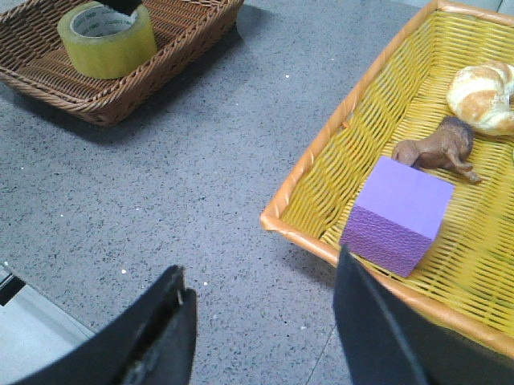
**Would the gripper still be short of the purple block near 398,213 after advancing 100mm in the direction it points? Write 1 for yes and 0 for no.**
1

**The bread roll near 482,96: how far in front of the fingers, along the direction the hand points (mm)? A rough figure will do.**
312

**how far to strafe and how far to raise or lower to aim at the bread roll near 482,96
(Unit: mm) A rough figure will do. Use signs: + is right and up.**
(+224, +12)

**Should the jaws be shifted right to match up with the brown toy animal near 438,147? Write 1 for yes and 0 for no.**
1

**Is the purple block near 398,213 left or right of the robot hand?**
right

**Estimate the camera's range to the brown toy animal near 438,147. (Unit: mm) A rough figure will do.**
384

